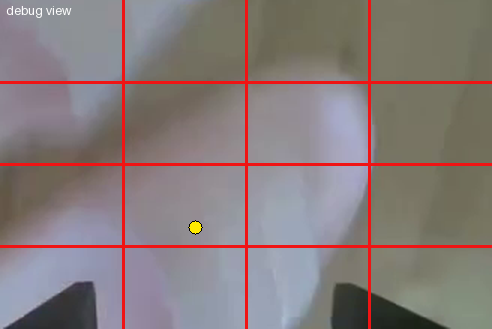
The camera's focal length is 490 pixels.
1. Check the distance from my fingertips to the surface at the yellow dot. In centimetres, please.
11
